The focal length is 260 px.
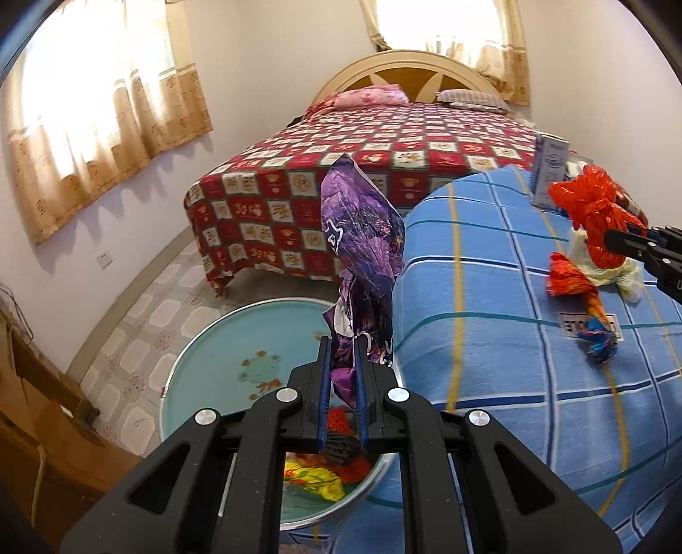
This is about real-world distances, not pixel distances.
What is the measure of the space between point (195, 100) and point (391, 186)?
5.826 ft

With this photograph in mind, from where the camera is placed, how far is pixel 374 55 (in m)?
1.73

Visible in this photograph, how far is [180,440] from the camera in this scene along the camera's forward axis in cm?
5.0

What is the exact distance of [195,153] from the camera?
5.272 ft

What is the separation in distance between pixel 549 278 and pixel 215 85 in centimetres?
248.4

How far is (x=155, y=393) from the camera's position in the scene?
804mm

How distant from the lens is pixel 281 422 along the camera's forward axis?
0.07 metres

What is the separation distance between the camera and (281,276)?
123.3cm

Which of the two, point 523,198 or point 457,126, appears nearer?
point 523,198

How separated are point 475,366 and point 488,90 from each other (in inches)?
102.94

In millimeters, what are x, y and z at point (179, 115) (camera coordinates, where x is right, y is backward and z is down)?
(-1122, -1296, -1147)

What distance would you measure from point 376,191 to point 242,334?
8.42 inches

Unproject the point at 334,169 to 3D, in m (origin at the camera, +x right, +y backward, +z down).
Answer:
(-0.004, -0.166, -0.074)

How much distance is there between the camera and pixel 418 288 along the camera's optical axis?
242mm

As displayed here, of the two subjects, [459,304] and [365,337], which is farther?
[459,304]

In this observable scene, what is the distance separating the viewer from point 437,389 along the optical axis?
17.0 centimetres

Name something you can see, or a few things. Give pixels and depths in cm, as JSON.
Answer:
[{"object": "pale teal bucket", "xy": [205, 341], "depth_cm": 24.5}, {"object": "red checked bedspread", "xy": [302, 186], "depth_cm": 70.9}, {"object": "crumpled purple wrapper", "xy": [362, 238], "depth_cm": 14.0}]

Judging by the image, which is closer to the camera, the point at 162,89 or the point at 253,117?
the point at 162,89
